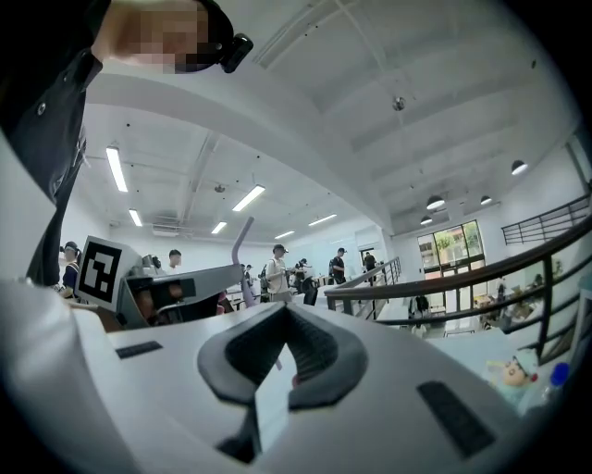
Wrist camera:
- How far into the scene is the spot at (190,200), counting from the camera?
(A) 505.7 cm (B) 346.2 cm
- B
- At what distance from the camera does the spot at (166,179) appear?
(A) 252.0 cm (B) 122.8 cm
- A
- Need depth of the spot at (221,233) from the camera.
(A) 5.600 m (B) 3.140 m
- A
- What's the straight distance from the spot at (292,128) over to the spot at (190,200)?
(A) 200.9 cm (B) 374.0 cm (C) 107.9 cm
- B
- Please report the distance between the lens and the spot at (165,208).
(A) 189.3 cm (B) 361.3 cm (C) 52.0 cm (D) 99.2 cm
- B
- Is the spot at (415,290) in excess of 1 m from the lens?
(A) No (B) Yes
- A
